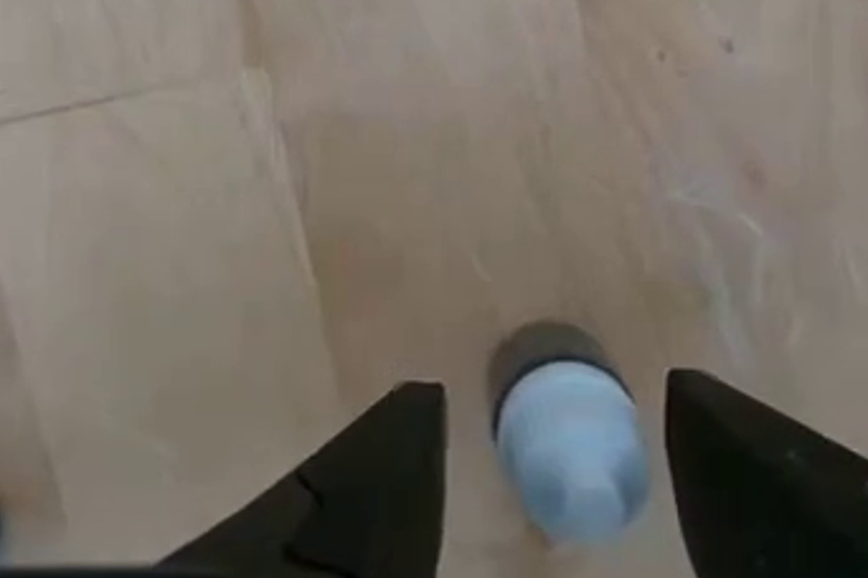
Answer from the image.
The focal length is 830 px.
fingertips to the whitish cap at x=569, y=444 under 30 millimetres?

yep

